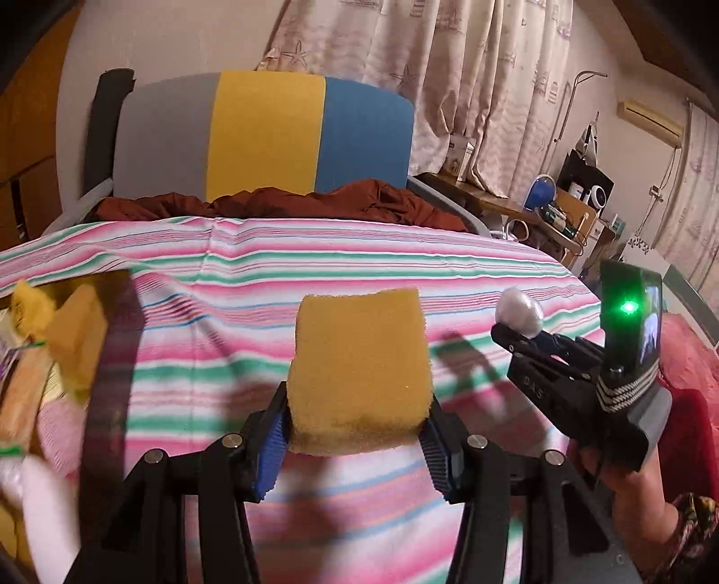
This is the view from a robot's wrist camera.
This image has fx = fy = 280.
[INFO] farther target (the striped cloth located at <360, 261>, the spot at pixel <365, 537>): striped cloth located at <360, 261>
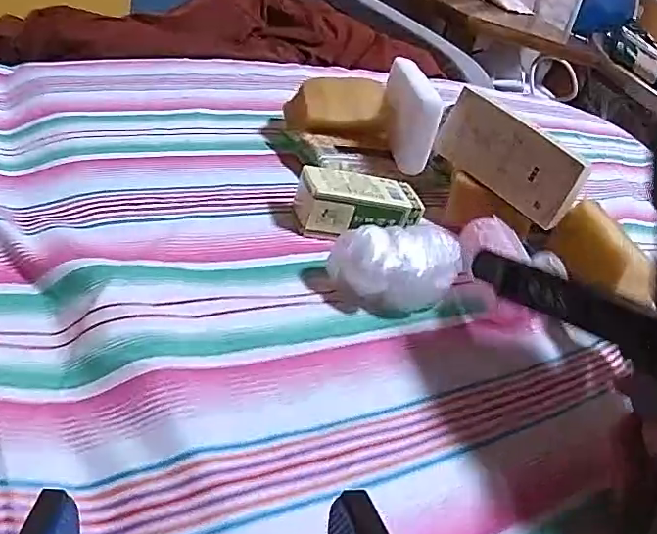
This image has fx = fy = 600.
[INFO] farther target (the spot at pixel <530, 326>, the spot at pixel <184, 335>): spot at pixel <530, 326>
